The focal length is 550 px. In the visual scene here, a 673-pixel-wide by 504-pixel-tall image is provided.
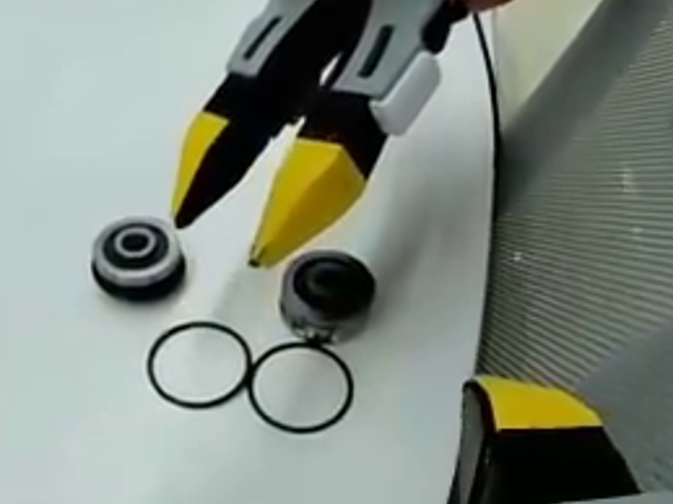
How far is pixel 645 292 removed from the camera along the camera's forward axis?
0.218 m

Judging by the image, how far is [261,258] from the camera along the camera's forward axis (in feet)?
0.630

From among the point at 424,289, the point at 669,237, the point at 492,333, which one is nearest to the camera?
the point at 669,237

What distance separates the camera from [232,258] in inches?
10.77

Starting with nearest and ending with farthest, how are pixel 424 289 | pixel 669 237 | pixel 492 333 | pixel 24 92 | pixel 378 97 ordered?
1. pixel 378 97
2. pixel 669 237
3. pixel 424 289
4. pixel 492 333
5. pixel 24 92

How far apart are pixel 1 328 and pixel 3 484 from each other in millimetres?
80

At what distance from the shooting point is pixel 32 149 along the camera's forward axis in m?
0.313

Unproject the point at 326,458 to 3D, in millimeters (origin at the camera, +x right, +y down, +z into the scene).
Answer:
(-2, 82, 208)

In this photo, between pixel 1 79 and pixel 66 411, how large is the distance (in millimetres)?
309

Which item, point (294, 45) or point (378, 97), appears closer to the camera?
point (378, 97)

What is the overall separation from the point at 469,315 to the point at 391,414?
0.217 ft

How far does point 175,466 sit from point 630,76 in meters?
0.300

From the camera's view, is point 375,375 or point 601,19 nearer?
point 375,375

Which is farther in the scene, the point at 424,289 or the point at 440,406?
the point at 424,289

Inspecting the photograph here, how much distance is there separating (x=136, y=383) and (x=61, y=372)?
0.034 meters

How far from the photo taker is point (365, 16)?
0.761ft

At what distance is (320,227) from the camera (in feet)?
0.641

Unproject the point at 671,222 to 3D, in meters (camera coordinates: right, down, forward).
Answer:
(0.152, -0.005, 0.216)

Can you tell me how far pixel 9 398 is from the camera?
200mm

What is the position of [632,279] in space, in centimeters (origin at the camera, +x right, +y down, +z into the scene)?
(13.6, 1.9, 22.8)

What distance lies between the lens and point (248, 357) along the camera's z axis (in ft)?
0.770

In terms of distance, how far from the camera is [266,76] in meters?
0.224

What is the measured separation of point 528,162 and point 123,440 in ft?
0.939
